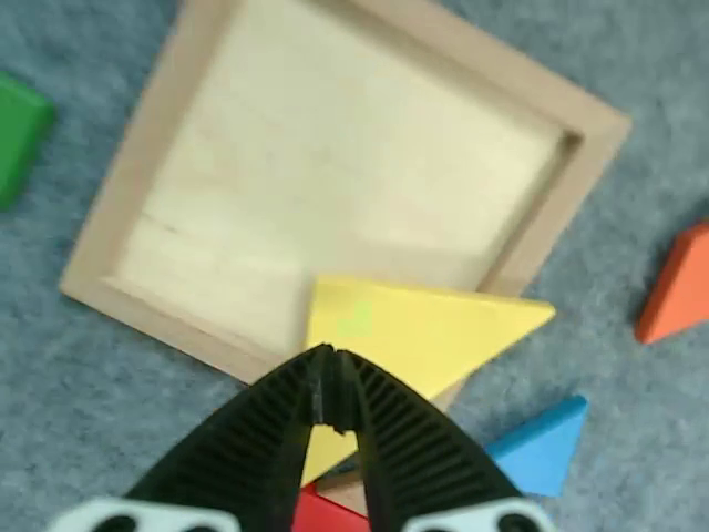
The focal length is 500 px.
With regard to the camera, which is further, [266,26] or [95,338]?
[95,338]

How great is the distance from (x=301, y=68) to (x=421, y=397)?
0.313ft

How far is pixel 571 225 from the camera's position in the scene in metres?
0.15

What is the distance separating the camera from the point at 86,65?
0.14 m

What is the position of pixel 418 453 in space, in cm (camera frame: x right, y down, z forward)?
(0.9, 3.3, 8.9)

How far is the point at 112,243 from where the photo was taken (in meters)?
0.14

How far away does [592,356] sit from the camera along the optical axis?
159 millimetres

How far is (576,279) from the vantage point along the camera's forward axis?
154mm

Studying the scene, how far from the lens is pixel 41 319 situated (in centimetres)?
15.8

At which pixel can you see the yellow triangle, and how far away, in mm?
(421,327), 144 mm

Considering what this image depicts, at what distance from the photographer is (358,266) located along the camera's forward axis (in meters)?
0.15

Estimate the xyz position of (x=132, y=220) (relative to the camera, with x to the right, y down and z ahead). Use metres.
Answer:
(-0.068, -0.013, 0.145)

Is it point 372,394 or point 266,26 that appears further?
point 266,26

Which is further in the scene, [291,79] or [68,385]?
[68,385]

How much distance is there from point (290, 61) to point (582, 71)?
0.08 meters

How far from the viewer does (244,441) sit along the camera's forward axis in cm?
9.0

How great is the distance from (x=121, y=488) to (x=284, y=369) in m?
0.10
